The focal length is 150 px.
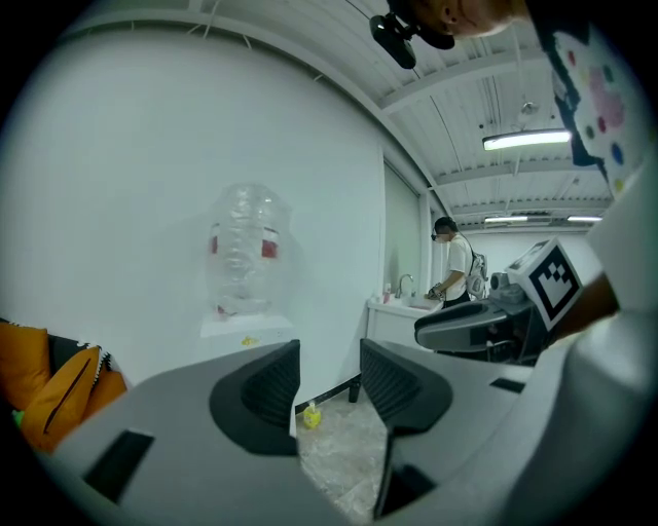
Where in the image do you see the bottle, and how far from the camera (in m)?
[244, 258], 0.440 m

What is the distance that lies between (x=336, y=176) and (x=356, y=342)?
1.30m

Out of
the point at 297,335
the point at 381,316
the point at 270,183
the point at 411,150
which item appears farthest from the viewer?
the point at 411,150

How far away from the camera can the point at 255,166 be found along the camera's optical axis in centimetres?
67.4

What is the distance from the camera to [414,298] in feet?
5.32

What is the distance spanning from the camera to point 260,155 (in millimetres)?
685

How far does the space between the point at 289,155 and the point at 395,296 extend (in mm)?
1552

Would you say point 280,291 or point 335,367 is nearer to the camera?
point 280,291

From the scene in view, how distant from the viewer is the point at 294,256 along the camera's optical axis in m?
0.83

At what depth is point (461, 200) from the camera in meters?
3.05

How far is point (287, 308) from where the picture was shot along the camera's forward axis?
808 millimetres

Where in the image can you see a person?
(452, 258)

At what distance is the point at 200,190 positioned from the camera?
52.4 cm

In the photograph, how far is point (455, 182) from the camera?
2.17 m

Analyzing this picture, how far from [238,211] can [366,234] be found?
1.00 m

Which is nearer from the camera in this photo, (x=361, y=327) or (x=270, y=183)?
(x=270, y=183)

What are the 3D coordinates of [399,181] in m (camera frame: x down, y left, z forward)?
(-1.282, -1.076, 2.109)

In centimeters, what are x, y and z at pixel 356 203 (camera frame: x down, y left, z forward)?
(-47.5, -20.9, 116.4)

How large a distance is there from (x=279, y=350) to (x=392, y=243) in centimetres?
197.0
